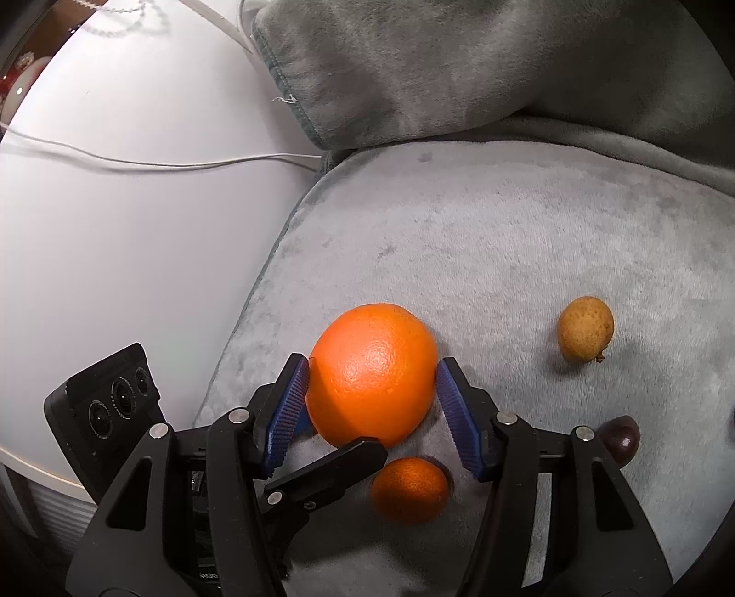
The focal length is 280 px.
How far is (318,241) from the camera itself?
10.01 inches

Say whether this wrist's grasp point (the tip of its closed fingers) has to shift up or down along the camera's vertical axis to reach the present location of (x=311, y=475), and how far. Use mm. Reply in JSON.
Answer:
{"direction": "down", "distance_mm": 38}

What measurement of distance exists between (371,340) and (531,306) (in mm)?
81

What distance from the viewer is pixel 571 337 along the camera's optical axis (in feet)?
0.301

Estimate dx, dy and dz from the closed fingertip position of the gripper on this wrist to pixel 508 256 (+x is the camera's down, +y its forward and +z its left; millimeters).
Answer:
(-55, 12, -75)

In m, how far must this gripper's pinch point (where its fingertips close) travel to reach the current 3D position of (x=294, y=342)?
0.107

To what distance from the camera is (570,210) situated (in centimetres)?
12.6

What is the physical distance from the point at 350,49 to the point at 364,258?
17.3 centimetres

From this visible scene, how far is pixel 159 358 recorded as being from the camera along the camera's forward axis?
0.242 m

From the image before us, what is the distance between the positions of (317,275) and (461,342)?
0.138 metres

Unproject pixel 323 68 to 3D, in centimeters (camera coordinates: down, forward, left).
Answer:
(-19.0, 18.5, 3.9)

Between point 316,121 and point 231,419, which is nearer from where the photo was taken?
point 231,419

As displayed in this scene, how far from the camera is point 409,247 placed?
0.188 meters

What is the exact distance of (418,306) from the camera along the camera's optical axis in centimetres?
16.5

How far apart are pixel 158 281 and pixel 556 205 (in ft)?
1.109

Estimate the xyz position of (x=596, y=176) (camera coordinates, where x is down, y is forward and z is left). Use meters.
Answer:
(-0.069, 0.119, -0.137)

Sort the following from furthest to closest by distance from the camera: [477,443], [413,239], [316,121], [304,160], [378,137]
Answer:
[304,160], [378,137], [316,121], [413,239], [477,443]

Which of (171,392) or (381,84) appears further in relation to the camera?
(171,392)

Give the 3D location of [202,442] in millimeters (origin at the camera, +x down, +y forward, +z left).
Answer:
(46, 65, 50)

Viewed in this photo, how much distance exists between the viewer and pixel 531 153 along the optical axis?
0.153m

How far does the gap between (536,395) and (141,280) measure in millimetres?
327

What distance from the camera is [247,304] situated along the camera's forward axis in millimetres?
293

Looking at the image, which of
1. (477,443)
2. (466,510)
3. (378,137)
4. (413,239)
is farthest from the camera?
(378,137)

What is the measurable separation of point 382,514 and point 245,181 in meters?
0.310

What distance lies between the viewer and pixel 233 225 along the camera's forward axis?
0.273 m

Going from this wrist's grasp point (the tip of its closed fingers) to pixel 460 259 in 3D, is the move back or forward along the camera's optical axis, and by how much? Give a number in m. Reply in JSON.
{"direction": "forward", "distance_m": 0.031}

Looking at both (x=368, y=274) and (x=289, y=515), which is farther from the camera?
(x=368, y=274)
